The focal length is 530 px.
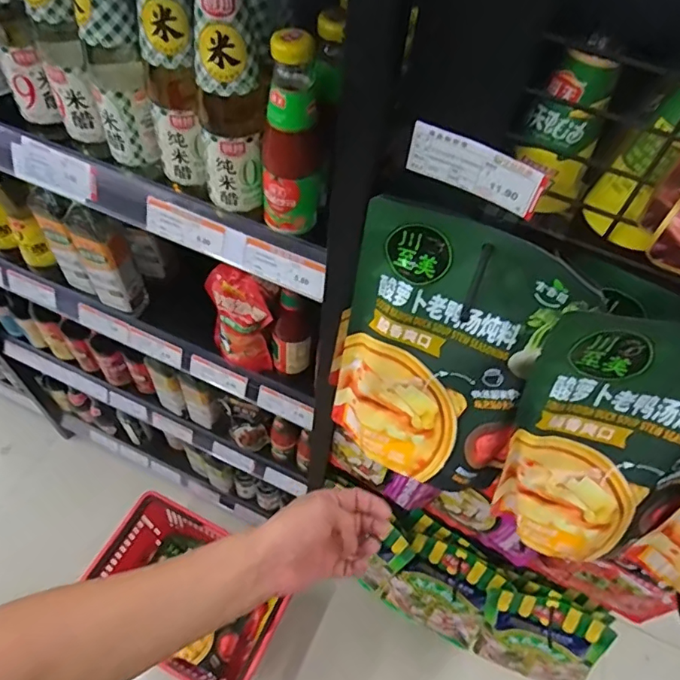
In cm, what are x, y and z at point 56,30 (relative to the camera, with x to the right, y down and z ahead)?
(-26.2, -28.7, 48.8)

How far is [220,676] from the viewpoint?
3.591 ft

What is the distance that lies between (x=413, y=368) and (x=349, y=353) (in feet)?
0.22

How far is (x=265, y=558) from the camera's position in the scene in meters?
0.45

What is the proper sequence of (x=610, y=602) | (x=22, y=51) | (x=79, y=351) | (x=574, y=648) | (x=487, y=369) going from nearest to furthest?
(x=487, y=369)
(x=22, y=51)
(x=610, y=602)
(x=574, y=648)
(x=79, y=351)

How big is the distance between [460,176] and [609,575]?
23.22 inches

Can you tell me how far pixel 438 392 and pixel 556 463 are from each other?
0.11 m

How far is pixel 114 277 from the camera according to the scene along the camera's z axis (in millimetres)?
734

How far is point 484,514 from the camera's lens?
0.71 m

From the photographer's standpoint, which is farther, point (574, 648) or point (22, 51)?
point (574, 648)

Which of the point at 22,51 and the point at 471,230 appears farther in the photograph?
the point at 22,51

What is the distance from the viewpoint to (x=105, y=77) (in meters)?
0.50

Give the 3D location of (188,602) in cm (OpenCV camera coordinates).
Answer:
(-12.0, 20.7, 41.7)

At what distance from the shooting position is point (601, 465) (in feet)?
1.40

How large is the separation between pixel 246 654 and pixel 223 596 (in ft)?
2.78

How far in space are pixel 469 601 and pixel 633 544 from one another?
46.3 centimetres

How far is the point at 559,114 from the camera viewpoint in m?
0.33

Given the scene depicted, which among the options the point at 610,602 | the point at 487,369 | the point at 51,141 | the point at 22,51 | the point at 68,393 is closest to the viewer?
the point at 487,369

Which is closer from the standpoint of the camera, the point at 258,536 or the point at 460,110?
the point at 460,110

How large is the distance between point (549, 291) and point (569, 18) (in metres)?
0.17

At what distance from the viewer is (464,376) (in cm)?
45.0

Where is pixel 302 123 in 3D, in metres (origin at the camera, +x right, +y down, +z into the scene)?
(-0.030, -0.176, 0.429)

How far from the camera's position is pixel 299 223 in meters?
0.51
